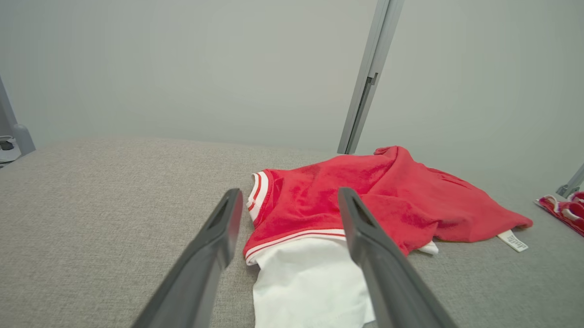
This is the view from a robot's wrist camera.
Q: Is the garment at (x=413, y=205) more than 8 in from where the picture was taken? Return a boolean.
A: true
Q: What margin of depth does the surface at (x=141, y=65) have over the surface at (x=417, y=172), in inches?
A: It's 9.2 in deeper.
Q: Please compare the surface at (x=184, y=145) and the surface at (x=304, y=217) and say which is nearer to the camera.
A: It's the surface at (x=304, y=217).
